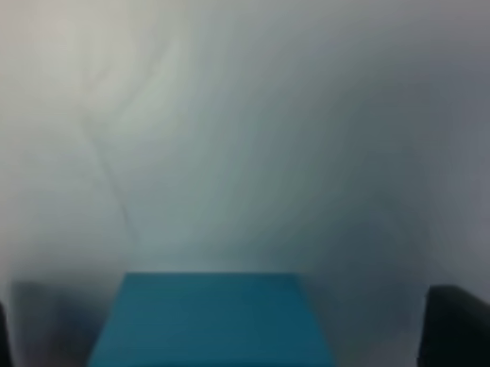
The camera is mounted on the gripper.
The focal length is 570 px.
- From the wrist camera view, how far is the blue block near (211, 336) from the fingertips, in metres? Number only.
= 0.017
